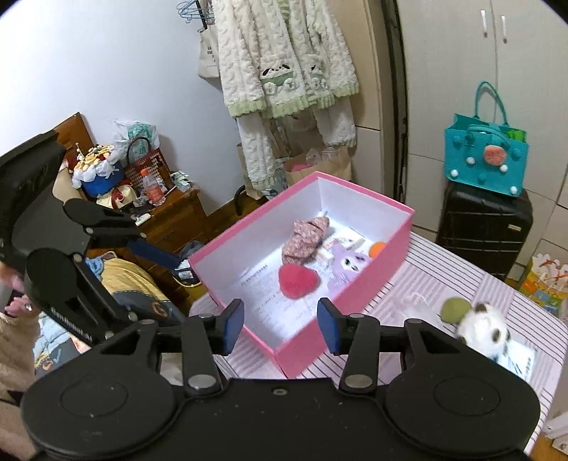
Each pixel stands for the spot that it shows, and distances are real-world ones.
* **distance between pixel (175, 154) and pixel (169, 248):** 54.3 centimetres.
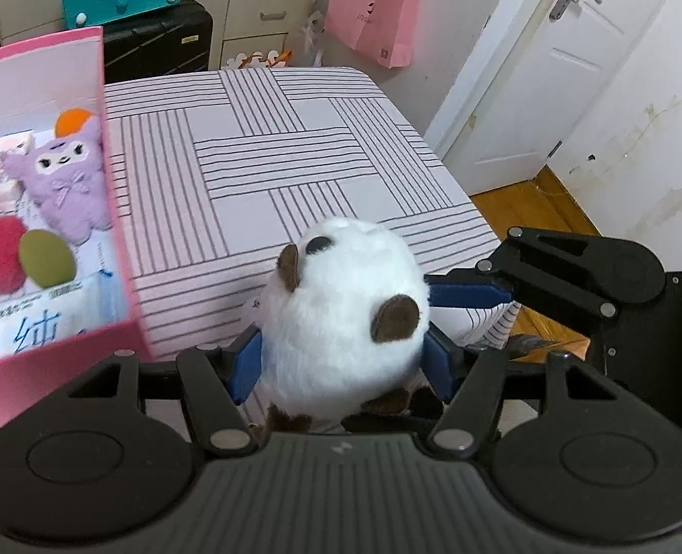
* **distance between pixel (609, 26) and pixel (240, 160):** 128.7 centimetres.
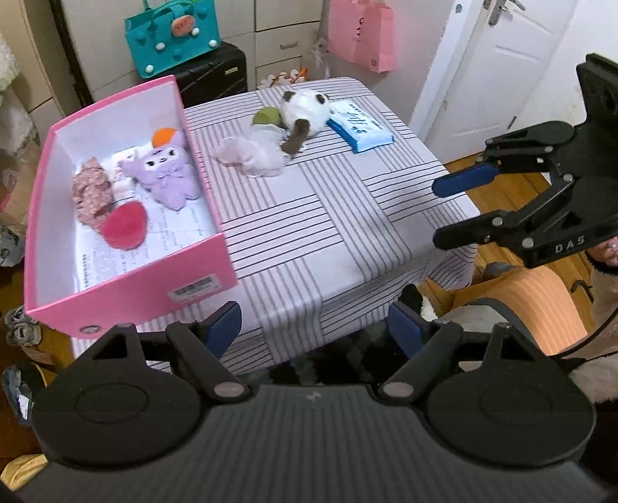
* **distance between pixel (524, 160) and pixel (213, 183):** 34.7 centimetres.
